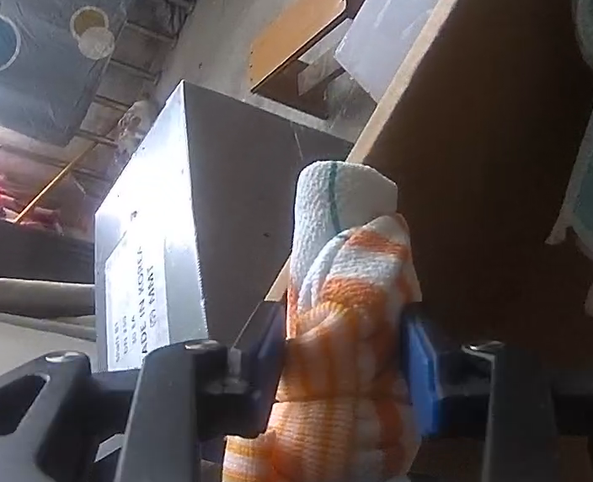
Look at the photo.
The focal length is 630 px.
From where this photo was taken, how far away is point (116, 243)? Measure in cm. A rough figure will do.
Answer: 104
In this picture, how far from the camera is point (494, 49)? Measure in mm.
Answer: 198
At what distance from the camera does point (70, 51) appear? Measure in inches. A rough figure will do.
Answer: 85
